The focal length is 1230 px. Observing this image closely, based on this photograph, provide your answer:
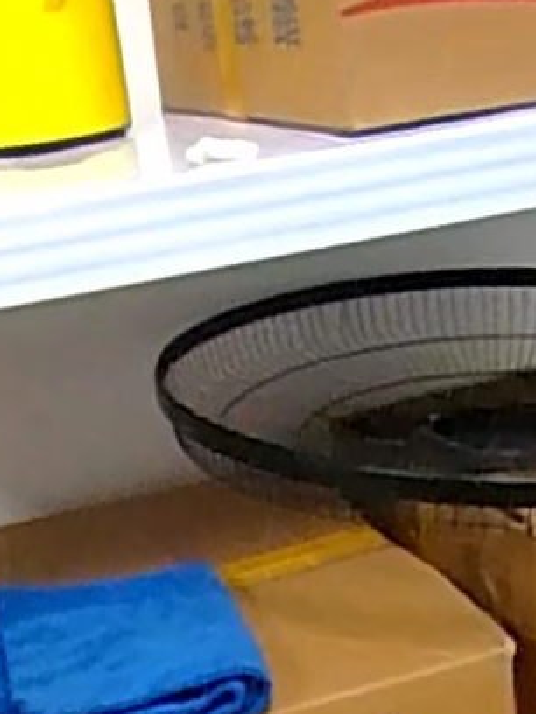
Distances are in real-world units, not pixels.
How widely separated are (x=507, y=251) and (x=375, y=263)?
0.380 ft

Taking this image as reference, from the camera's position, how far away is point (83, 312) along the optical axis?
103.1 centimetres

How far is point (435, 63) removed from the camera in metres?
0.736

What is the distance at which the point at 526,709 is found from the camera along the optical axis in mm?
878

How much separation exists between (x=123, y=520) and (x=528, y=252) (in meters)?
0.431

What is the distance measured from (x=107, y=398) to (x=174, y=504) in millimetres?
118

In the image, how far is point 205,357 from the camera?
105.8cm

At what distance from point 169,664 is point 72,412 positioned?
365 millimetres

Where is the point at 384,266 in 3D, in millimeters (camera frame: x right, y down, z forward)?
(101, -79, 1097)

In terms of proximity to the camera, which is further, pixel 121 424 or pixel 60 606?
pixel 121 424

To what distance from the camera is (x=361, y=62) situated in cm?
74.6

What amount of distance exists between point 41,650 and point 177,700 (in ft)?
0.404

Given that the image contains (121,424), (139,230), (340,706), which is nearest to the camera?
(139,230)

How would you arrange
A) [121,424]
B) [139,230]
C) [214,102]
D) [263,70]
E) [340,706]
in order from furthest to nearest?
1. [121,424]
2. [214,102]
3. [263,70]
4. [340,706]
5. [139,230]

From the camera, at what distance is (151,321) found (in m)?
1.029

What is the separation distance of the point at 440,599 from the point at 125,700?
0.241 meters

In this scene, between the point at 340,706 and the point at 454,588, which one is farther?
the point at 454,588

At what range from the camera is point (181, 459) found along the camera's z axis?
1089 mm

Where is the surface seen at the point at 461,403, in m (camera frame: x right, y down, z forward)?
(0.163, 0.040, 1.058)

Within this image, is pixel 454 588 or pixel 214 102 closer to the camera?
pixel 454 588

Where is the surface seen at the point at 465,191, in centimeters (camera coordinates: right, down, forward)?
(10.8, -9.1, 69.7)

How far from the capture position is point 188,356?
104.7 cm

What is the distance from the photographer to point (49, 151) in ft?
2.936
